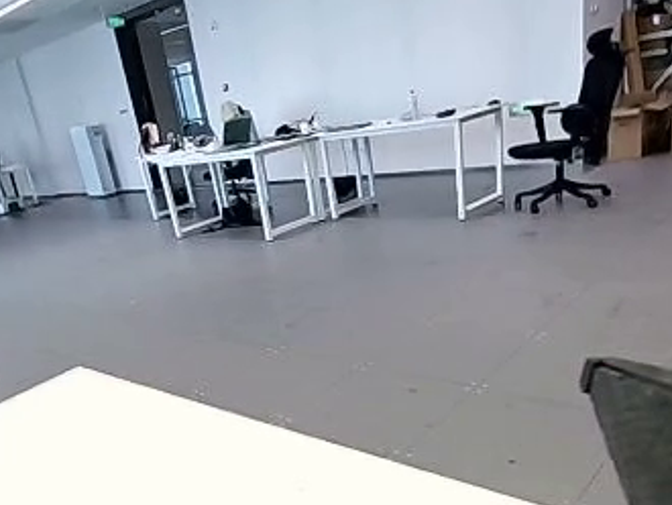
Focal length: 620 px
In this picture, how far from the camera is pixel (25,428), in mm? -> 709 mm
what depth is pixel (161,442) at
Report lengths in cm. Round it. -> 61 cm
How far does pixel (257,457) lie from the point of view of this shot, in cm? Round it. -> 55 cm
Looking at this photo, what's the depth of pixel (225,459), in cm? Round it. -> 56 cm
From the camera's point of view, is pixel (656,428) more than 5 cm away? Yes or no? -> yes
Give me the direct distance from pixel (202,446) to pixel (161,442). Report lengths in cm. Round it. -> 5 cm
